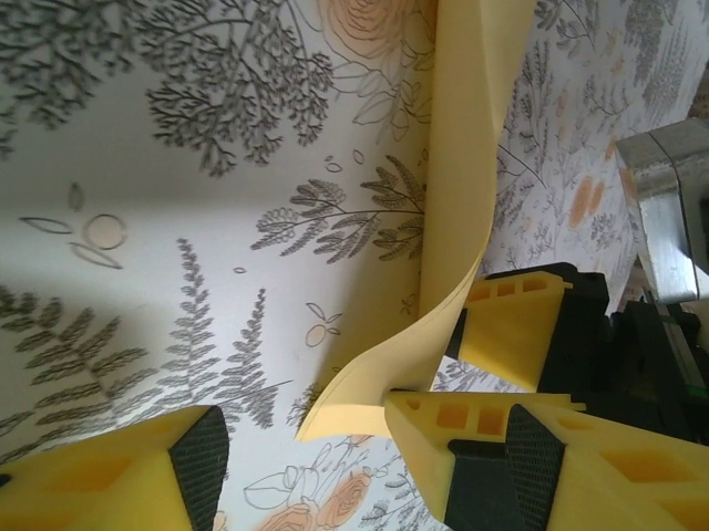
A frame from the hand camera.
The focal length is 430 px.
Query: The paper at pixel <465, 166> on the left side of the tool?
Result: No
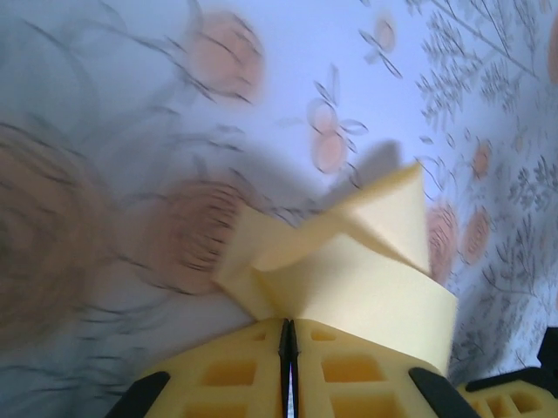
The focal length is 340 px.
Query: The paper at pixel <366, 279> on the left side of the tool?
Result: No
